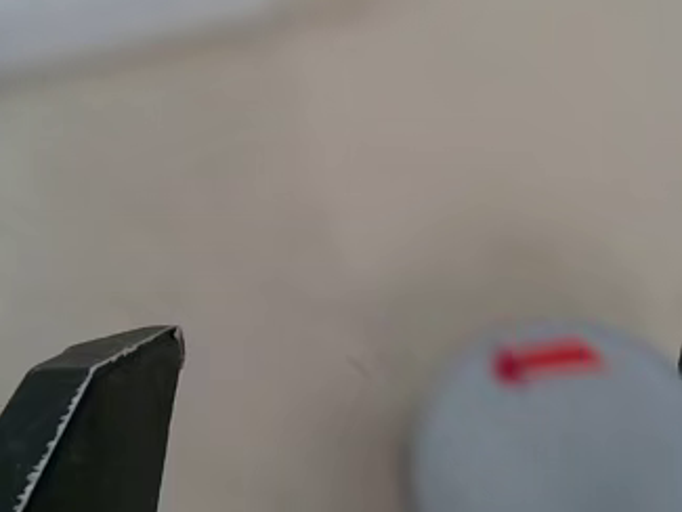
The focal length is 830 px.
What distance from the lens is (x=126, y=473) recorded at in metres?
0.08

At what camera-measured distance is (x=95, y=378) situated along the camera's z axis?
75 mm

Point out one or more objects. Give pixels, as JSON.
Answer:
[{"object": "lid", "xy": [571, 481]}]

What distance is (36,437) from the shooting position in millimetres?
67

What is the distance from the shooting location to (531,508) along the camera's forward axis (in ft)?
0.42

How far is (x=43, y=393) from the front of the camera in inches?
2.84

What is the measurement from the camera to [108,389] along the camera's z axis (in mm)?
77
